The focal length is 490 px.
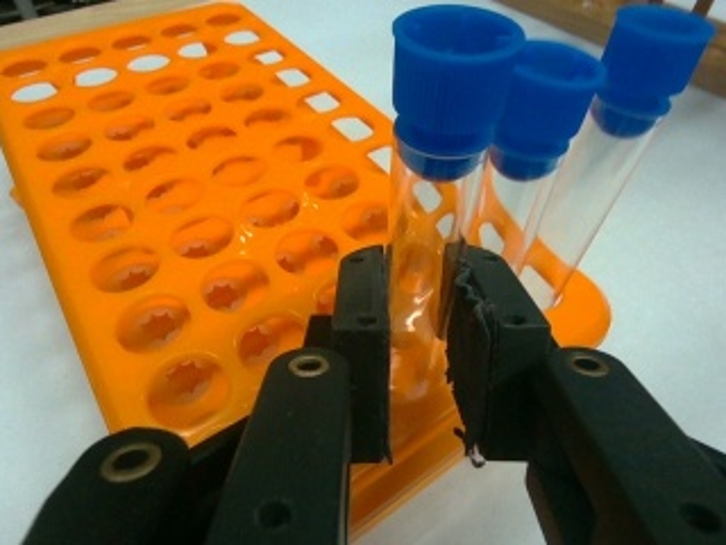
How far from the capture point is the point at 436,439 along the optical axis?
9.6cm

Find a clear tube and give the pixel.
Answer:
[425,228]

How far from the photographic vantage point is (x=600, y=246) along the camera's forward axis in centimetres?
21.2

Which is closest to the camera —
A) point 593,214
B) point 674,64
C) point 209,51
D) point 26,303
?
point 674,64

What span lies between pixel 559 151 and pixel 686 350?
0.135 m

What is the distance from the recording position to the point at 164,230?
0.483ft

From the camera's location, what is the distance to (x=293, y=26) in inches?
13.67

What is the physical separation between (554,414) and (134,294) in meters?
0.109

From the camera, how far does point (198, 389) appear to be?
0.385ft

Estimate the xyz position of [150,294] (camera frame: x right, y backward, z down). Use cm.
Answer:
(-5.6, -13.2, 0.6)

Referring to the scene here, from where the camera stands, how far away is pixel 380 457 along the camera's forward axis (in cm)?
8.4

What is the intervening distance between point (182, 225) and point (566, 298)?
113mm

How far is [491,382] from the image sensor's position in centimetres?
7.6

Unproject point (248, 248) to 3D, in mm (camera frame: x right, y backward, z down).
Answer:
(-33, -143, -7)

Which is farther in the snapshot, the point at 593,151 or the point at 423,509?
the point at 423,509

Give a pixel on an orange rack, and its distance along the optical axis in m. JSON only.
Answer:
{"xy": [150, 205], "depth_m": 0.158}

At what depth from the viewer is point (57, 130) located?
0.179 metres

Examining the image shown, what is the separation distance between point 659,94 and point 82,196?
0.160 m

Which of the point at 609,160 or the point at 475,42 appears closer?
the point at 475,42
